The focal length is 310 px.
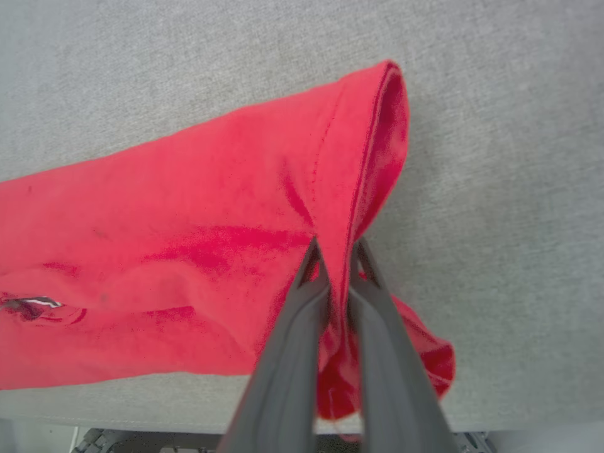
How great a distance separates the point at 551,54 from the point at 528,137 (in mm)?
35

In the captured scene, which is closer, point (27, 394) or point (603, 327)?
point (603, 327)

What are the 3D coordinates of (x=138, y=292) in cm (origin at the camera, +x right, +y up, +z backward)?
(-9.2, -3.7, -18.4)

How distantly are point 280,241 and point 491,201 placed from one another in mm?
94

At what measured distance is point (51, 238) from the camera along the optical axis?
8.18 inches

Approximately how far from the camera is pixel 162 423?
0.20 meters

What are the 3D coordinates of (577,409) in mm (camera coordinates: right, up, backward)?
(110, -74, -108)

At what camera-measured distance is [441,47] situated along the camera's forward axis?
127mm

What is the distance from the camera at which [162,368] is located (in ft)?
0.62

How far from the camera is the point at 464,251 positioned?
12.4 cm

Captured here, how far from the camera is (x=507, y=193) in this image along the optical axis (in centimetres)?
11.7

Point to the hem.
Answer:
(374,144)

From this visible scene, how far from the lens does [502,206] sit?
118 millimetres

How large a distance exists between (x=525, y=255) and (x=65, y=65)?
11.98 inches

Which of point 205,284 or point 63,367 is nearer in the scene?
point 205,284

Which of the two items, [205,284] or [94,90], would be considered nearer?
[205,284]

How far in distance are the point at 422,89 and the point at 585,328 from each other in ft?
0.39

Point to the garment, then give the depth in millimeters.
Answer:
[153, 239], 179 millimeters

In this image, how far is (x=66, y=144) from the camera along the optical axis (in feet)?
0.71
